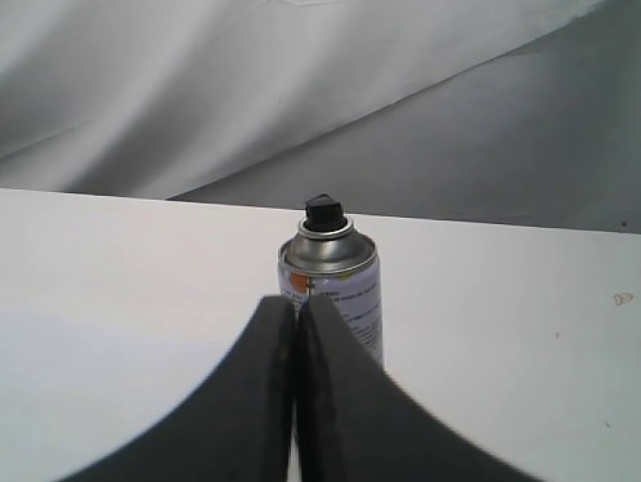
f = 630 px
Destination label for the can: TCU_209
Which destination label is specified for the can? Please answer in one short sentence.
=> The specified destination label is TCU_209.
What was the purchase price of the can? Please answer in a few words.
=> The photo cannot show that.
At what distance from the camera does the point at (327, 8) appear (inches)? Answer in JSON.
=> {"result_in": 35.8}
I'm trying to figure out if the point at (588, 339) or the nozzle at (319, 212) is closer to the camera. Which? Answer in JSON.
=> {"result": "nozzle at (319, 212)"}
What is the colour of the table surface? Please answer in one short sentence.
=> The table surface is white.
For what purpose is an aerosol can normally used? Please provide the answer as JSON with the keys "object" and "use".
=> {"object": "aerosol can", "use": "storing and dispensing a pressurised product"}
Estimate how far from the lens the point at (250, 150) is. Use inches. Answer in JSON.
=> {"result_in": 40.2}
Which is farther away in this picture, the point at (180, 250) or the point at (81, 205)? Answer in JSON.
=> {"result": "point at (81, 205)"}
